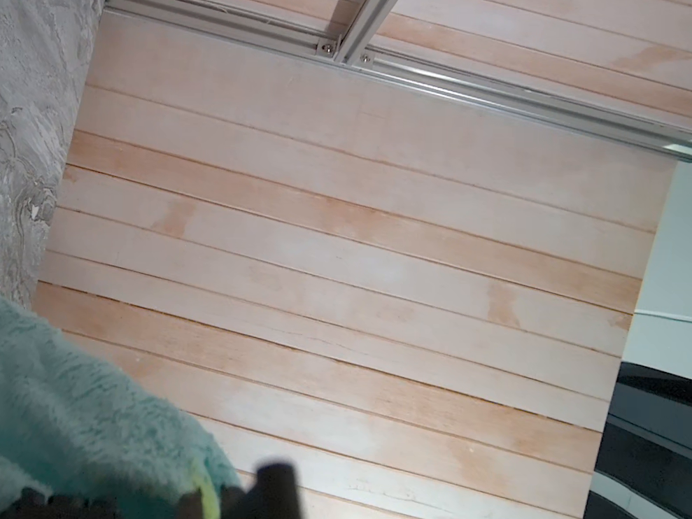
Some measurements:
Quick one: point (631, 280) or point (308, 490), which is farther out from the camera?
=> Point (631, 280).
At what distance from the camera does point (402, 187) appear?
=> 79.4 centimeters.
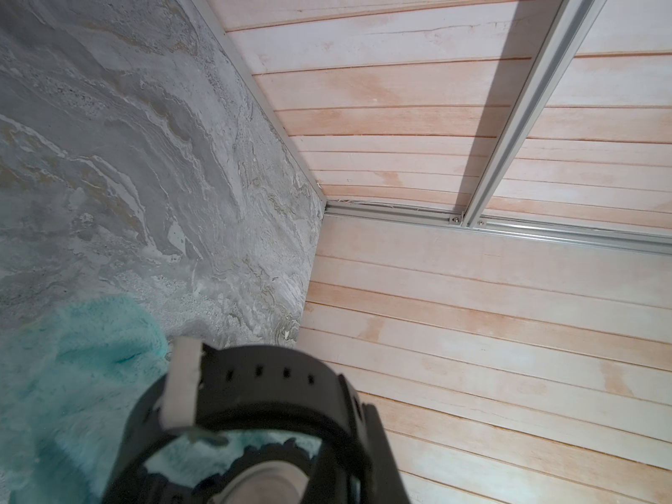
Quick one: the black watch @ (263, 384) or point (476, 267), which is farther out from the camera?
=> Point (476, 267).
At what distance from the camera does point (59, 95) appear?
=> 20.8 centimeters.
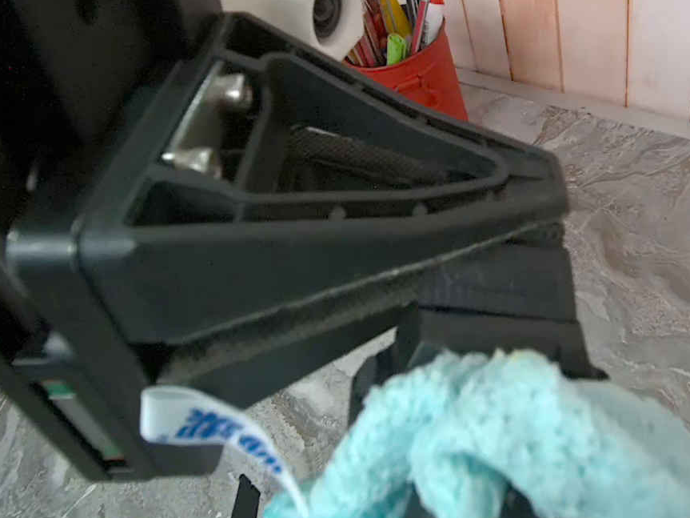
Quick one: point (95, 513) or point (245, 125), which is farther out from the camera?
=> Point (95, 513).
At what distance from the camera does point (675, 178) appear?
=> 38.4 centimeters.
